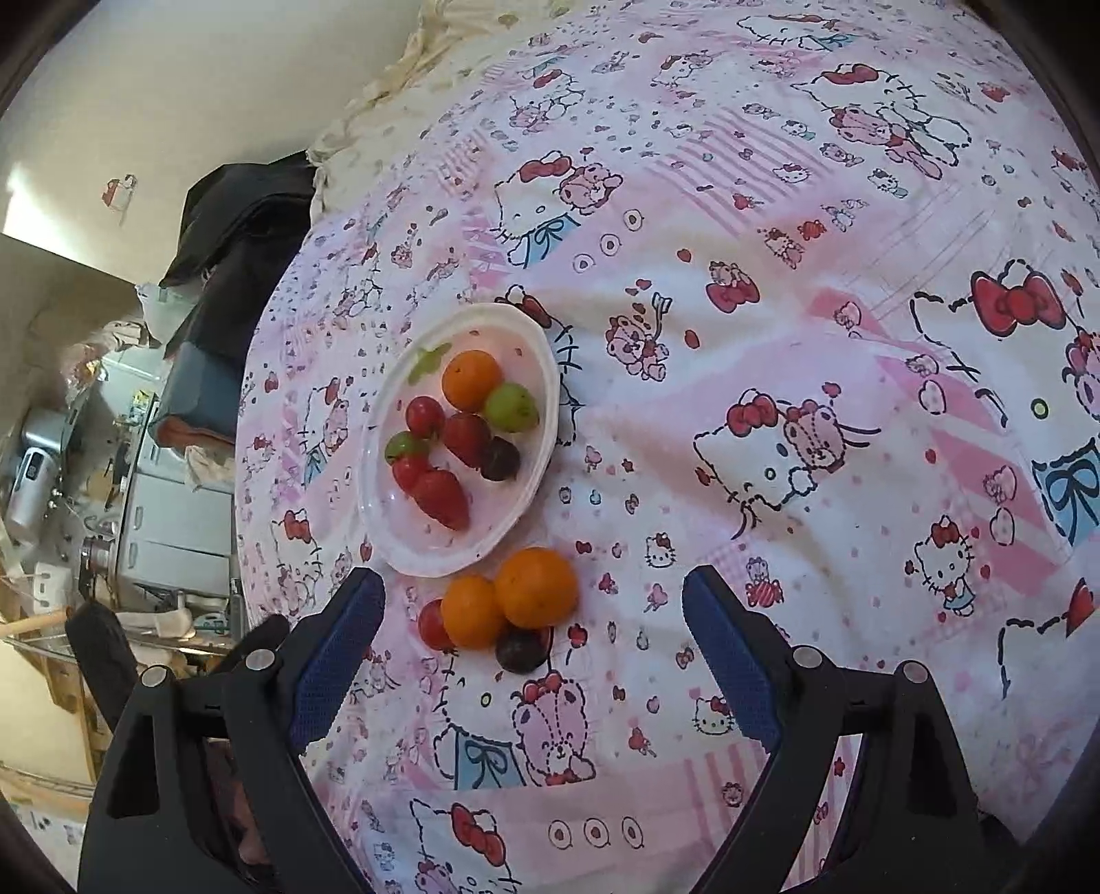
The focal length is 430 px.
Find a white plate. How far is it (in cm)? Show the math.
Location: (410, 541)
Edges: (401, 572), (514, 307)
Apparent size = √((514 − 401)² + (572 − 307)²) = 288 px
Physical size ≈ 19.4 cm
Distance from the camera = focal length × physical size / apparent size = 430 × 19.4 / 288 = 29.0 cm
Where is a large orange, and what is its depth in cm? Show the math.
Location: (536, 582)
Edges: (518, 551), (555, 625)
Apparent size = √((555 − 518)² + (625 − 551)²) = 83 px
Physical size ≈ 4.2 cm
Distance from the camera = focal length × physical size / apparent size = 430 × 4.2 / 83 = 21.8 cm
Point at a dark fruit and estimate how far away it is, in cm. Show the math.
Location: (502, 457)
Edges: (494, 480), (508, 441)
Apparent size = √((508 − 494)² + (480 − 441)²) = 41 px
Physical size ≈ 2.6 cm
Distance from the camera = focal length × physical size / apparent size = 430 × 2.6 / 41 = 27.3 cm
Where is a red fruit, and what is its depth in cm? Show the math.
Location: (441, 498)
Edges: (418, 480), (468, 513)
Apparent size = √((468 − 418)² + (513 − 480)²) = 60 px
Physical size ≈ 3.9 cm
Distance from the camera = focal length × physical size / apparent size = 430 × 3.9 / 60 = 27.9 cm
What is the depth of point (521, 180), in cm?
31.9
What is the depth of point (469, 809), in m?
0.18
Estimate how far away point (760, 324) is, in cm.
18.0
